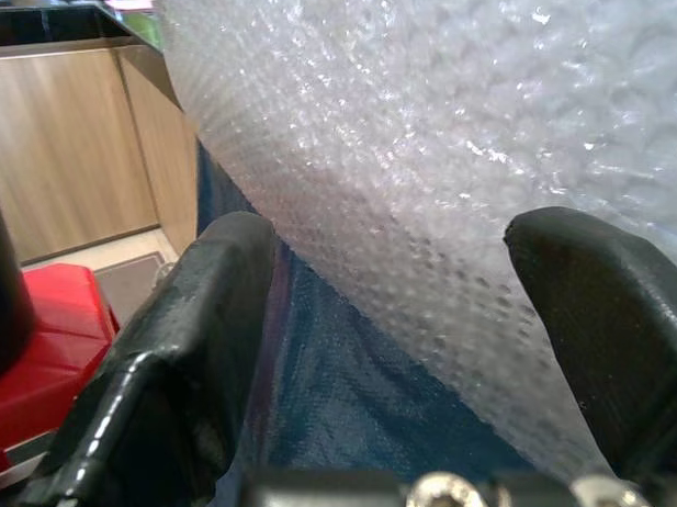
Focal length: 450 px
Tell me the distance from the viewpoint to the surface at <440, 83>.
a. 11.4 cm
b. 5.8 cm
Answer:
a.
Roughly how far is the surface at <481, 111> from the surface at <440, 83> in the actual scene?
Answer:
1.4 cm
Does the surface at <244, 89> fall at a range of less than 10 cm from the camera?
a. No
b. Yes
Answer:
a.
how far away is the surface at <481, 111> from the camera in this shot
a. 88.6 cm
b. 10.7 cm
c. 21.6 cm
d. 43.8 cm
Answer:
b.
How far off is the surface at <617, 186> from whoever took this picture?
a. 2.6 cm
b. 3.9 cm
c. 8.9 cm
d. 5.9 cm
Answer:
c.
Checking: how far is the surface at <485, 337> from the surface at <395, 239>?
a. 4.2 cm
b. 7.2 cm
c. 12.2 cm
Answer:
a.
